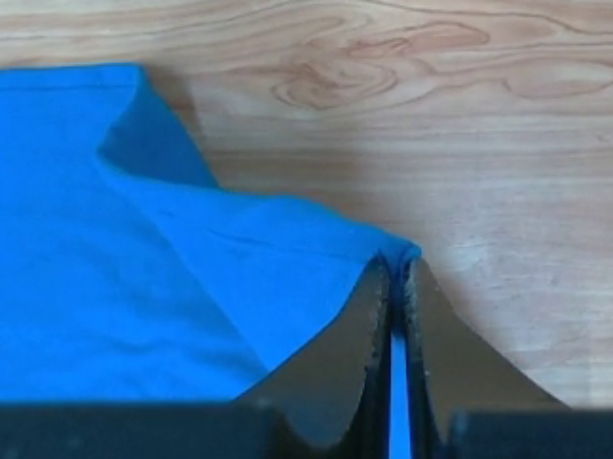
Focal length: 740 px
What's the camera depth reading for the surface at column 538, row 42?
A) 49.7 centimeters
B) 26.3 centimeters
B
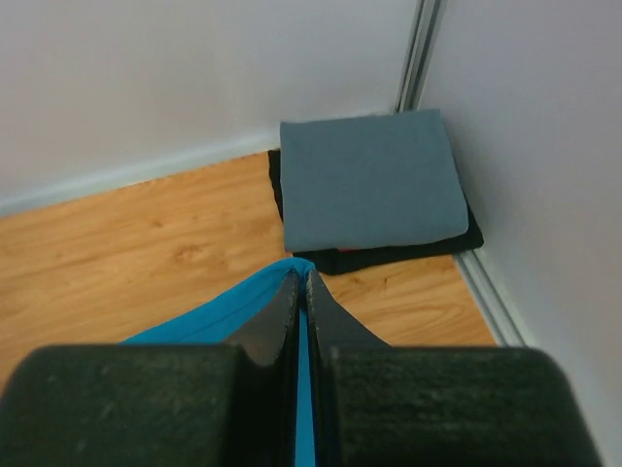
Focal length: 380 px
What's the camera depth reading for the surface at column 560, row 148?
A) 37.7 centimeters
B) 245.1 centimeters
C) 131.3 centimeters
D) 70.3 centimeters
A
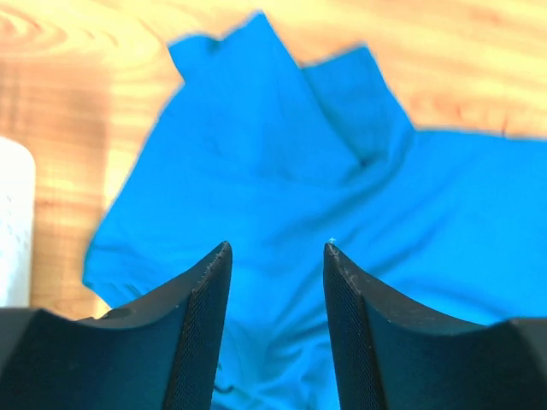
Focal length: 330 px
What's the camera depth reading for the surface at column 528, row 26?
A) 24.4 centimeters
B) 113.8 centimeters
C) 245.7 centimeters
D) 52.7 centimeters
A
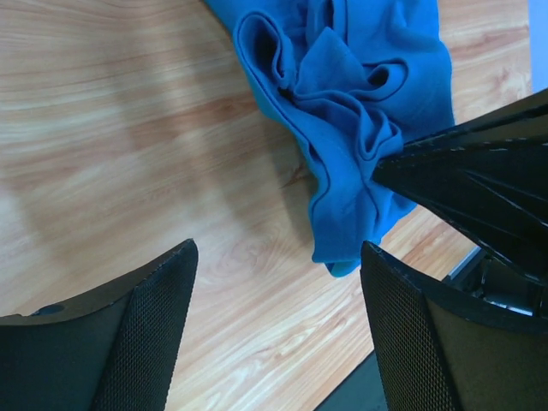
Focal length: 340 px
What's the camera depth reading for the surface at column 323, row 171?
A) 51.9 centimeters
B) 15.3 centimeters
C) 8.3 centimeters
D) 28.2 centimeters
B
